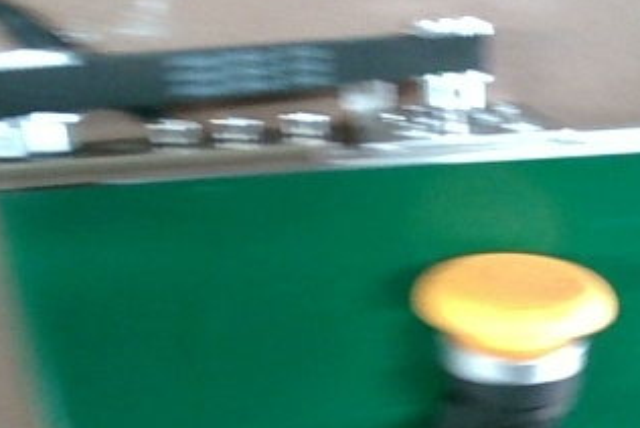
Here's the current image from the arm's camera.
The yellow button at (509, 305) sits 17.2 centimeters from the camera.
In real life, the yellow button at (509, 305) is about 4.7 centimeters long.
To fit around the yellow button at (509, 305), the fingers should spread 2.5 centimeters.
